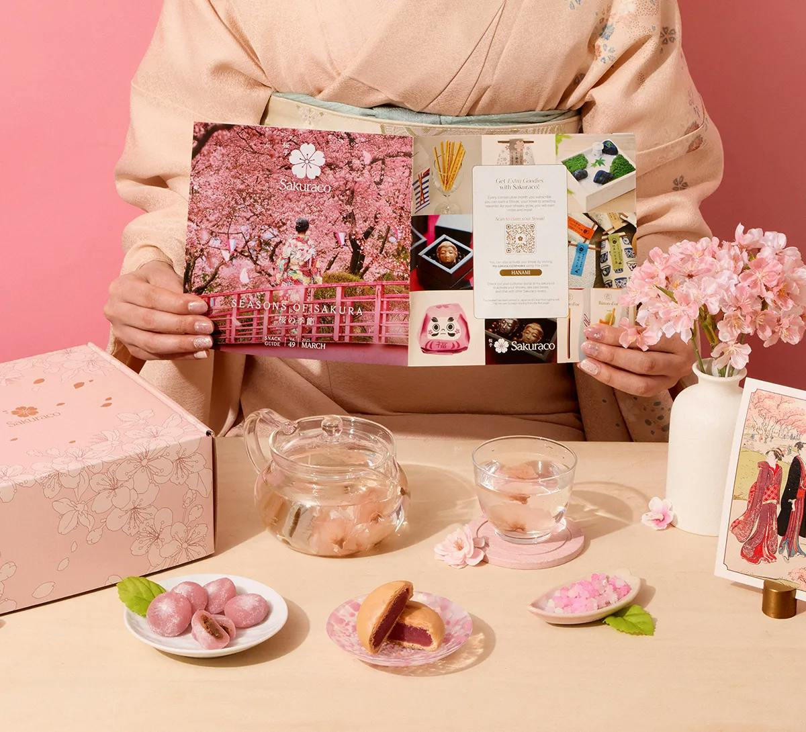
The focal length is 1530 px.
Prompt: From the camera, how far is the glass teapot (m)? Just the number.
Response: 1.19

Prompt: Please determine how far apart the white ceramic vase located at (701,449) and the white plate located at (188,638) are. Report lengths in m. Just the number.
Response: 0.44

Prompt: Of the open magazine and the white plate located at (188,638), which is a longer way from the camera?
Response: open magazine

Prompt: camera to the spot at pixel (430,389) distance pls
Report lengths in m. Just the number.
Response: 1.62

